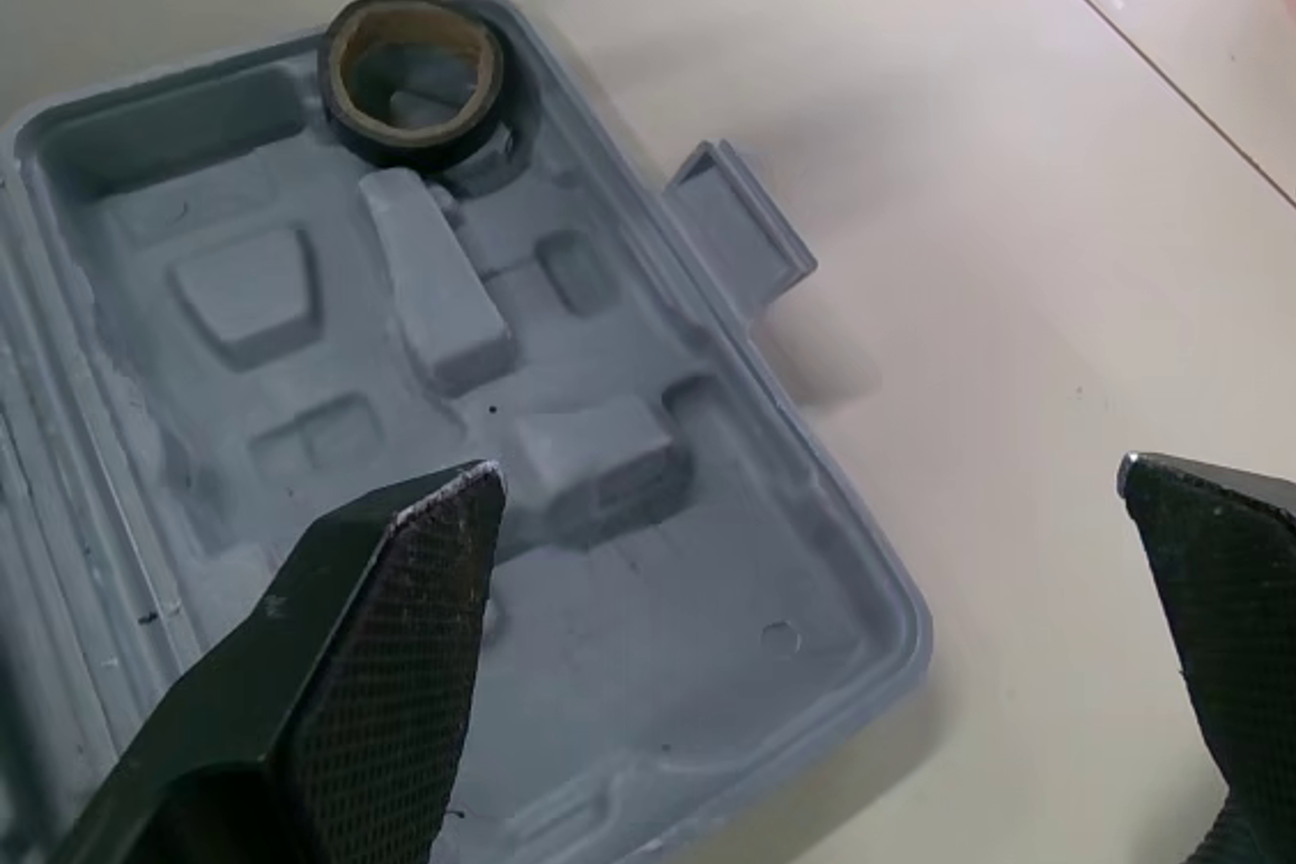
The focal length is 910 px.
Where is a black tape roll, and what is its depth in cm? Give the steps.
Position in the image: (396, 17)
Endpoints: (318, 70), (500, 93)
Size in pixels = sqrt((500 - 318)^2 + (93 - 70)^2) = 183 px
True size ≈ 4.2 cm
Depth = focal length * true size / size in pixels = 910 * 4.2 / 183 = 20.9 cm
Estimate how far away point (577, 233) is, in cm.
21.6
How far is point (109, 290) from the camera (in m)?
0.192
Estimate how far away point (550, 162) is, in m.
0.223
